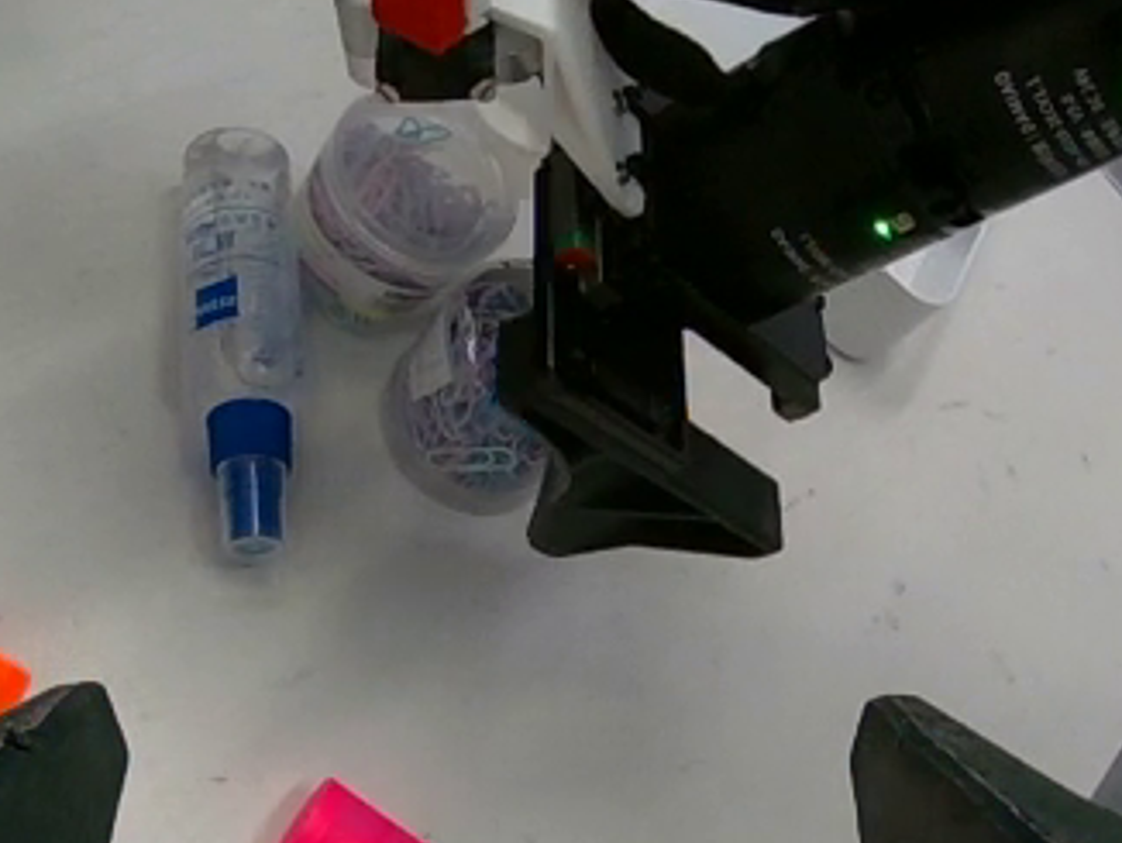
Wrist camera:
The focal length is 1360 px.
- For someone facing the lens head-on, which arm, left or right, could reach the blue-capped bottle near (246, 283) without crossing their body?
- right
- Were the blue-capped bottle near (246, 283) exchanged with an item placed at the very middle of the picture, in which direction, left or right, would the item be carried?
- left
